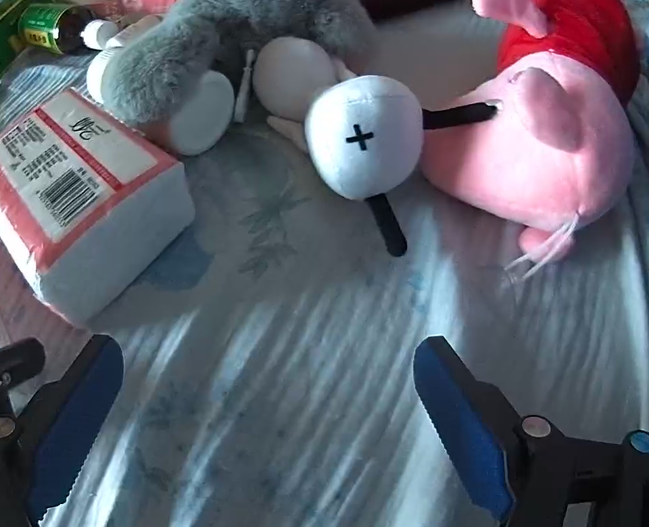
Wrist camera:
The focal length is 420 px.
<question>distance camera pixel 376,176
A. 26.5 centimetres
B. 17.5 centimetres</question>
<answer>B. 17.5 centimetres</answer>
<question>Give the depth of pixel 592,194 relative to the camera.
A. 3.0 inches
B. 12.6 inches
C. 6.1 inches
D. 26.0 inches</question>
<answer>C. 6.1 inches</answer>
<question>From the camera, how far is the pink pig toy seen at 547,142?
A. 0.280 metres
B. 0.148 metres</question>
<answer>B. 0.148 metres</answer>
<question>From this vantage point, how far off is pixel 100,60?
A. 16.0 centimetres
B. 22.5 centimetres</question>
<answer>B. 22.5 centimetres</answer>
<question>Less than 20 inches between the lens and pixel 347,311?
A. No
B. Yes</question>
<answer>B. Yes</answer>
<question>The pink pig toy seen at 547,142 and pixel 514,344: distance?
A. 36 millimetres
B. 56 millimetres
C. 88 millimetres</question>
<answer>C. 88 millimetres</answer>
